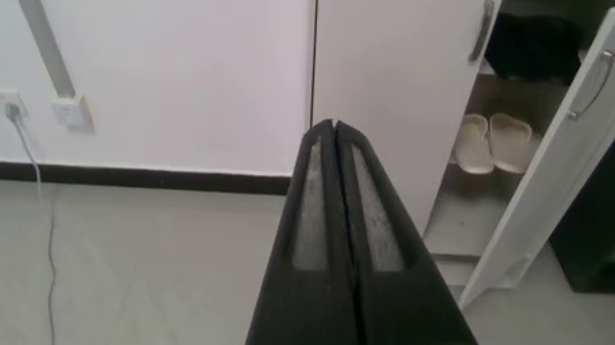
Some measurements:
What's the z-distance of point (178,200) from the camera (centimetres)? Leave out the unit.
109.3
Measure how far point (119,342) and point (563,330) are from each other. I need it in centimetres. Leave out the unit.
88.2
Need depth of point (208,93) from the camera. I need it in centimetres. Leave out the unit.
92.0
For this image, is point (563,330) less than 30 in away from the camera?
nope
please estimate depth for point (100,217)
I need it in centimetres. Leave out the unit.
104.9
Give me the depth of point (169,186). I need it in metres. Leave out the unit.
1.109
